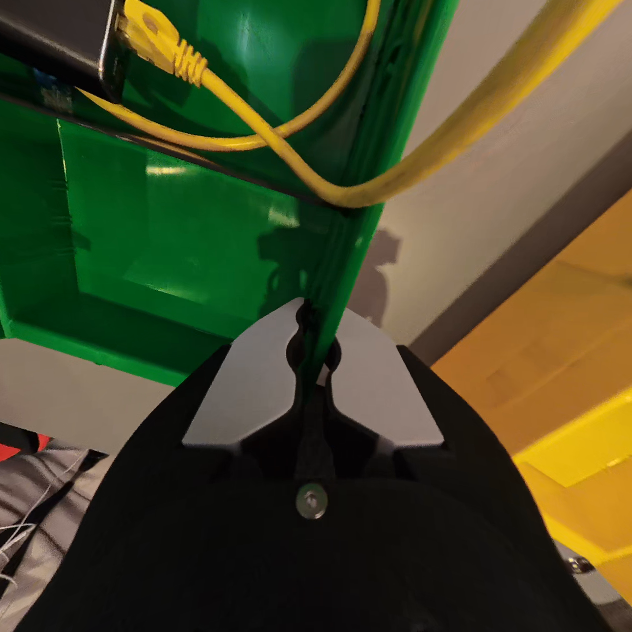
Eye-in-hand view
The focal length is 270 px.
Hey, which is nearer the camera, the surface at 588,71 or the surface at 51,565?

the surface at 588,71

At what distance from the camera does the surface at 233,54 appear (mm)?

138 millimeters

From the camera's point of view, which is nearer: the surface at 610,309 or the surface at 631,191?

the surface at 610,309

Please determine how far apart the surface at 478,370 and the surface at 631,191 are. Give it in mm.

127 millimeters

